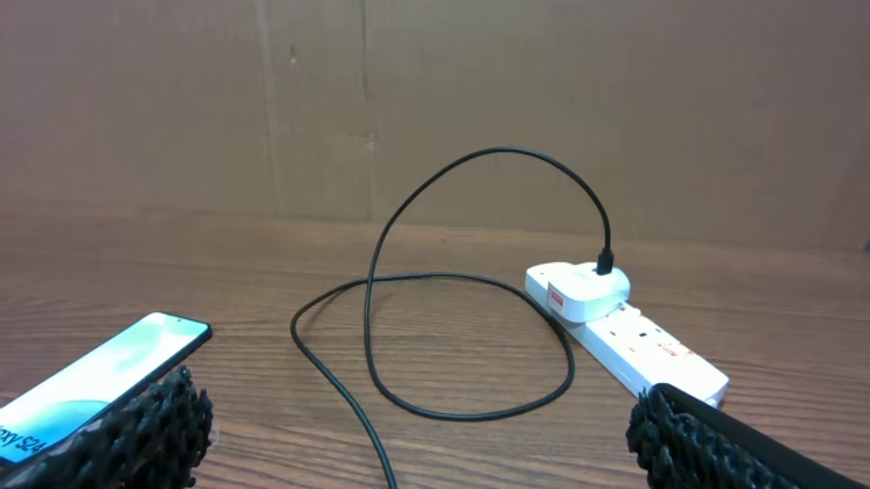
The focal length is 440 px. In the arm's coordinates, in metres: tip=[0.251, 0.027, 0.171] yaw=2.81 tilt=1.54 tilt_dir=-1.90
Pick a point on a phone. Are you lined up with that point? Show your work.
Phone: at (106, 378)
Spot straight below the gripper: below the image
Offset right in the image ≈ -0.257 m
Offset up in the image ≈ 0.191 m
Image right, in the arm's axes = (cos(yaw), sin(yaw)) = (cos(2.81), sin(2.81)) = (-0.946, 0.326)
Image up, in the arm's axes = (-sin(yaw), cos(yaw)) = (-0.326, -0.946)
Move = offset right × image right + offset up × image up = -0.257 × (-0.946, 0.326) + 0.191 × (-0.326, -0.946) = (0.181, -0.264) m
Target = tip + move = (0.251, 0.027) + (0.181, -0.264) = (0.432, -0.237) m
Distance to move = √(0.181² + (-0.264)²) = 0.320 m
Lined up (within 0.02 m)? 0.320 ≥ 0.02, so no
